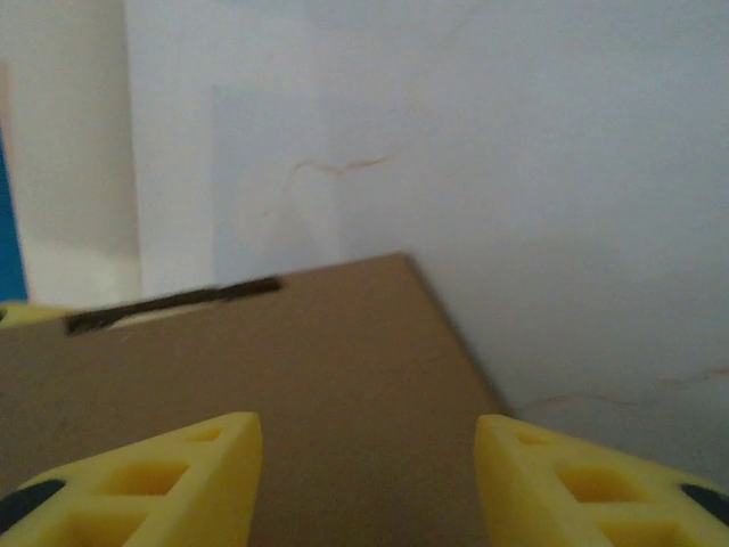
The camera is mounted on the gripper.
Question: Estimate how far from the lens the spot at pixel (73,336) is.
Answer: 11.6cm

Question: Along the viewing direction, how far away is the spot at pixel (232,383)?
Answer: 11.6cm

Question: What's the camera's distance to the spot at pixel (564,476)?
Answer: 7.1cm

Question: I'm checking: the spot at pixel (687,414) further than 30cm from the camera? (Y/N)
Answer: N

